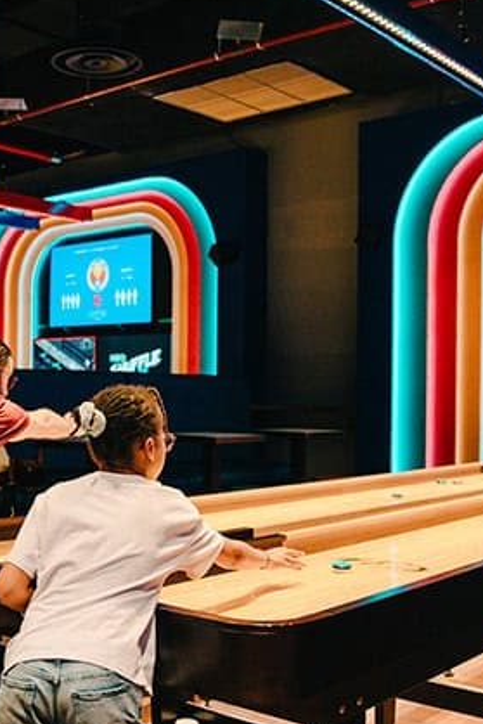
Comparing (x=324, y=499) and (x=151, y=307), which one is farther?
(x=151, y=307)

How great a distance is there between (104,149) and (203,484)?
4915 mm

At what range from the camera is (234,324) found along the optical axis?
8849 mm

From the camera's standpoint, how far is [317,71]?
7.48 metres

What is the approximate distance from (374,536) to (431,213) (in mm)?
4819

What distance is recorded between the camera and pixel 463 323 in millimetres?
7264

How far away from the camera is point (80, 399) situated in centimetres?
706

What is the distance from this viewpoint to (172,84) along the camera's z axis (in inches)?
280

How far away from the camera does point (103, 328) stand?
999cm

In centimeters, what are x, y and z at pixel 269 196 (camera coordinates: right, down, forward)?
(25, -153, 905)

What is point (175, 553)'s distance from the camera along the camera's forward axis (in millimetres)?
1918

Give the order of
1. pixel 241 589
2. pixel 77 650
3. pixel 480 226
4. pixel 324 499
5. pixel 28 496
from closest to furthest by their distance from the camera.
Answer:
1. pixel 77 650
2. pixel 241 589
3. pixel 324 499
4. pixel 28 496
5. pixel 480 226

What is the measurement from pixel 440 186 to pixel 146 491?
237 inches

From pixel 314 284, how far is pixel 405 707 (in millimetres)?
5089

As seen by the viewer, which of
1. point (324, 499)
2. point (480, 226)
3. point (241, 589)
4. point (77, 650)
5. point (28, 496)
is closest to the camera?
point (77, 650)

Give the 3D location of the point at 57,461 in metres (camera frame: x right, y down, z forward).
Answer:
(-1.32, 0.72, 6.89)

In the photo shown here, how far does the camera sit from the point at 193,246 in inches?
364

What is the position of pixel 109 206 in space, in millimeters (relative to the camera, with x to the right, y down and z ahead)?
(-1355, -1589, 9910)

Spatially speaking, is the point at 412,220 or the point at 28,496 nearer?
the point at 28,496

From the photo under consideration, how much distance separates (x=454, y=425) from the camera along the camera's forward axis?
7243mm

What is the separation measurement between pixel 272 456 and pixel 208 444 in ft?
7.84

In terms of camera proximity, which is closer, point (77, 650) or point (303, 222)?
point (77, 650)

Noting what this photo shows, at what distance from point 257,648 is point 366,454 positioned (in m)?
5.86
